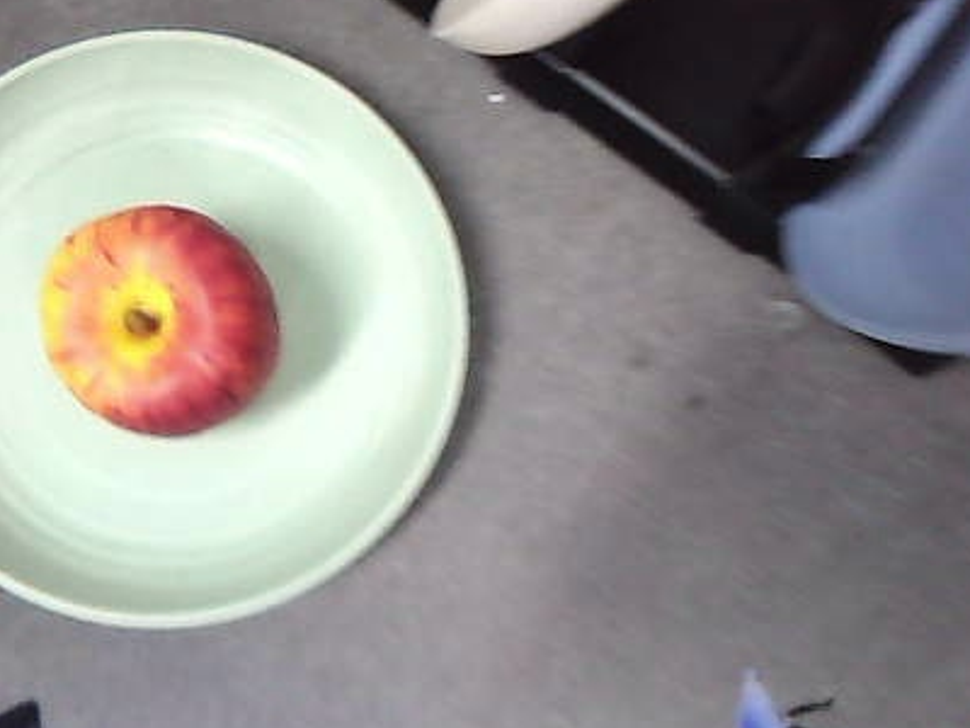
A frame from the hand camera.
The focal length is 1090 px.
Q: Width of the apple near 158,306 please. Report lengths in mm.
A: 70 mm
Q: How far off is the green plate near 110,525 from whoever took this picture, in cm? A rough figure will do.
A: 38 cm
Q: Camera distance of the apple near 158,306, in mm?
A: 329 mm
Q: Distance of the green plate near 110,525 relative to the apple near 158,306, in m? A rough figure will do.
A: 0.09 m
